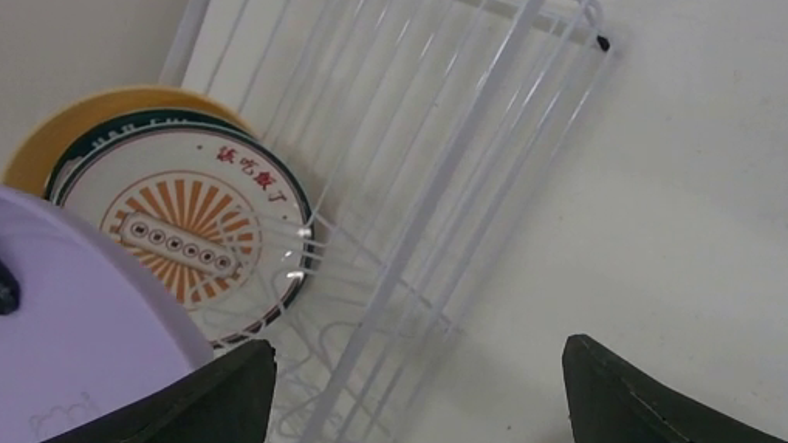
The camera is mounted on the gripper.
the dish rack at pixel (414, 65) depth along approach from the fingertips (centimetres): 33.0
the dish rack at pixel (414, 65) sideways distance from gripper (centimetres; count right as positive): -1.2
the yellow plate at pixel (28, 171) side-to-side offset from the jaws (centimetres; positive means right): -26.4
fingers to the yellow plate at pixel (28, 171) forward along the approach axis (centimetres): 22.7
